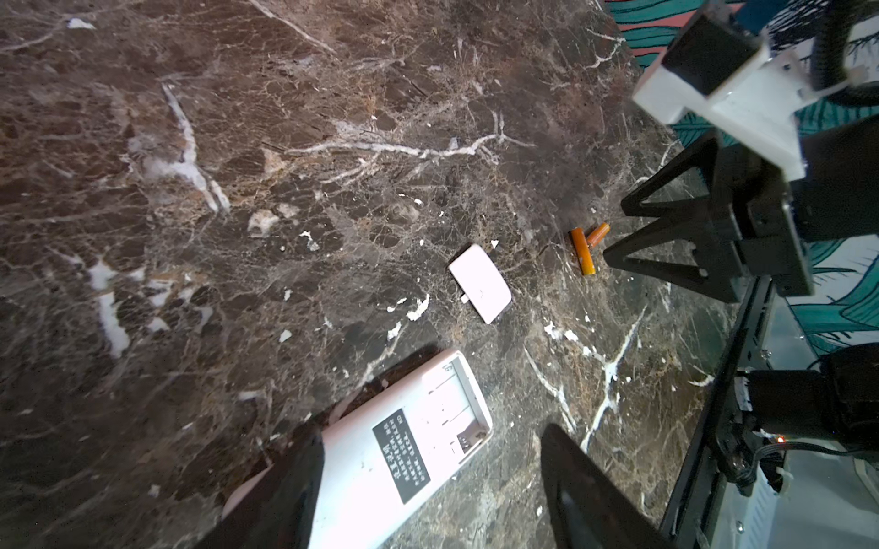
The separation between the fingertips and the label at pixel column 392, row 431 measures 7 centimetres.
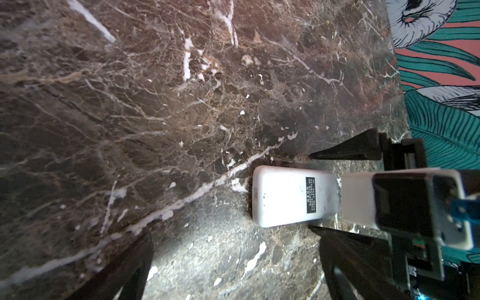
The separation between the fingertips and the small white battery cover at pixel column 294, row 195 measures 10 centimetres.
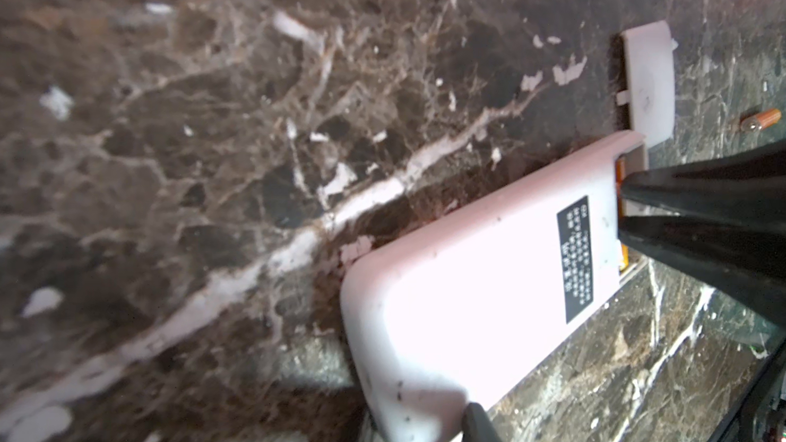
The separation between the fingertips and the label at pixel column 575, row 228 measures 7 centimetres.
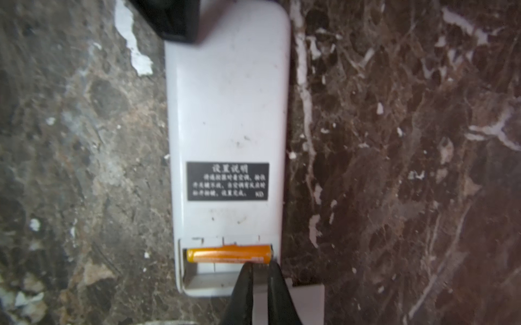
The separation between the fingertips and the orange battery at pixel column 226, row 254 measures 2 centimetres.
